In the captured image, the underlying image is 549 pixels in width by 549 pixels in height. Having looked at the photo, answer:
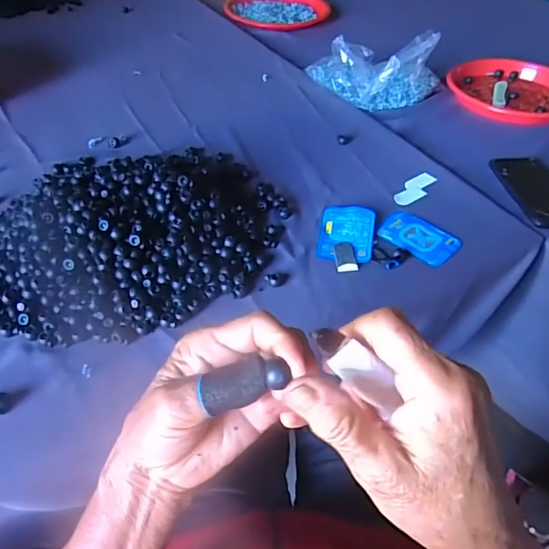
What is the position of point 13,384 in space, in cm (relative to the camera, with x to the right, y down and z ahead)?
(-25.1, 10.6, 46.5)

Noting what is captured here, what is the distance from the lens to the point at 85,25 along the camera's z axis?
1.157m

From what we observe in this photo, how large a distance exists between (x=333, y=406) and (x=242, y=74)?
34.92 inches

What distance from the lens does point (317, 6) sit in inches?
48.97

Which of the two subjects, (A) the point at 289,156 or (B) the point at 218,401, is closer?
(B) the point at 218,401

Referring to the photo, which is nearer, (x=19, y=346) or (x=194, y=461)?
(x=194, y=461)

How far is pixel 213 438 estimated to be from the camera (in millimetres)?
271

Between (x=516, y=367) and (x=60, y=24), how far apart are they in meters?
1.209

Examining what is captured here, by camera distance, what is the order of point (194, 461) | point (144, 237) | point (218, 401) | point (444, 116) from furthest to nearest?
point (444, 116) > point (144, 237) > point (194, 461) > point (218, 401)

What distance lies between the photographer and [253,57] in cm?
102.5

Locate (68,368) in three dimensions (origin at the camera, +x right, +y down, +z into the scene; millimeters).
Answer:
(-204, 93, 480)

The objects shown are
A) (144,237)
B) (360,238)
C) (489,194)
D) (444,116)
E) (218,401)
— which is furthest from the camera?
(444,116)

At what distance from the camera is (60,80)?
945 millimetres

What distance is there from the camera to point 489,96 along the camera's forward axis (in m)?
0.929

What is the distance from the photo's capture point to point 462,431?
0.669ft

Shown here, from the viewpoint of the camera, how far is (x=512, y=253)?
616 mm

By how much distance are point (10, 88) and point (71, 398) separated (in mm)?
713

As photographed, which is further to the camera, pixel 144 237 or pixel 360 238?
pixel 360 238

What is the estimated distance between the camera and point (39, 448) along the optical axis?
43.1 centimetres

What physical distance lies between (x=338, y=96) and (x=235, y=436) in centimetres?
74.6

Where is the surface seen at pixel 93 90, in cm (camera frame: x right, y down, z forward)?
(-33.5, -33.9, 91.0)

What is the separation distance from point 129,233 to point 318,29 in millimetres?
880

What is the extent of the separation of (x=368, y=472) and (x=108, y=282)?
38.5cm
